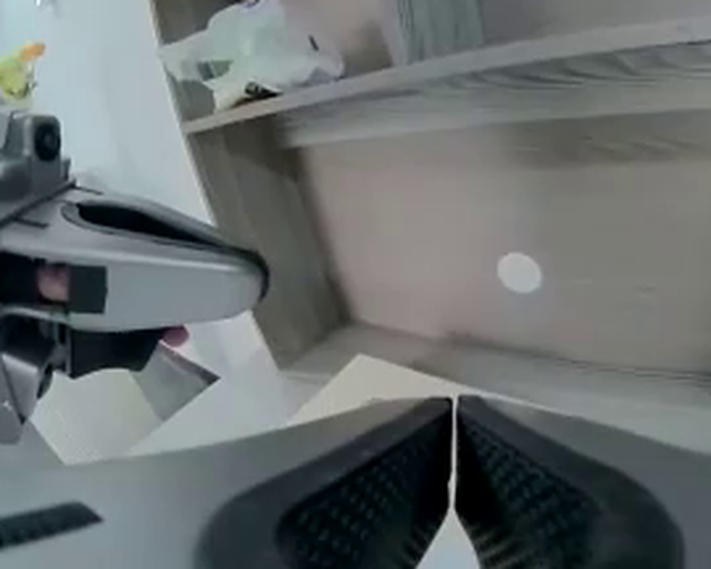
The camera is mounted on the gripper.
The camera is separated from the point at (564, 338) by 40.6 cm.
The camera is separated from the point at (454, 204) by 40.8 cm.
The camera is separated from the point at (111, 46) by 80.4 cm.
The camera is separated from the point at (559, 406) by 37.2 cm.
